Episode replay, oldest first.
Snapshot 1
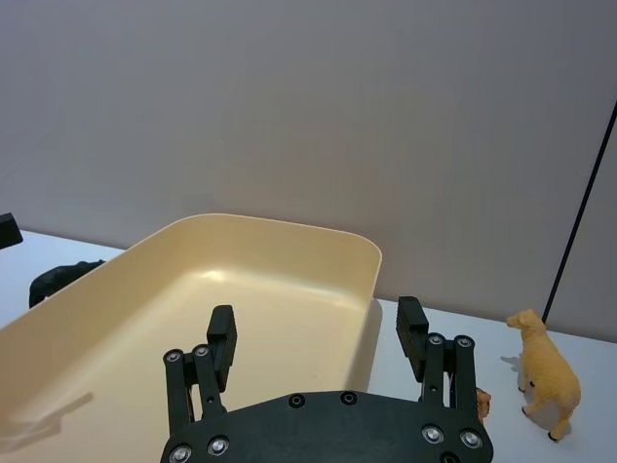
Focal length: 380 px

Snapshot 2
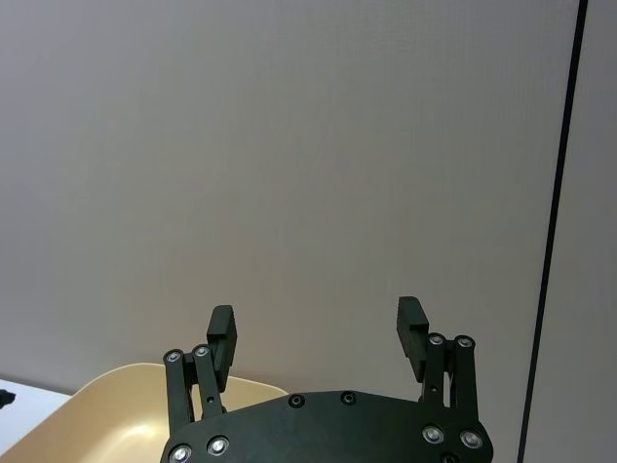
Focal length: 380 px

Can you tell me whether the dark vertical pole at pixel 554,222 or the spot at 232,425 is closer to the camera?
The nearer one is the spot at 232,425.
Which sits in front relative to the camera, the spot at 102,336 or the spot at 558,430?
The spot at 558,430, it seems.
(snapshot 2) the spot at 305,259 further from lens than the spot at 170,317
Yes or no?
no
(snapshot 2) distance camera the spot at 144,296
42.4 centimeters from the camera.
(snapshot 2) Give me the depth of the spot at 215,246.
About 37.1 centimeters.
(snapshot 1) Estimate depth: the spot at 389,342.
39.4 centimeters or so.
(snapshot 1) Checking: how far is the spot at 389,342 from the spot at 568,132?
~26.6 centimeters
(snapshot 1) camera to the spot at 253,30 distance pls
Roughly 40.0 centimeters.
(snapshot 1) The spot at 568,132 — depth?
35.6 centimeters from the camera.
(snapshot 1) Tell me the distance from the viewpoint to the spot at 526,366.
32.4 centimeters from the camera.
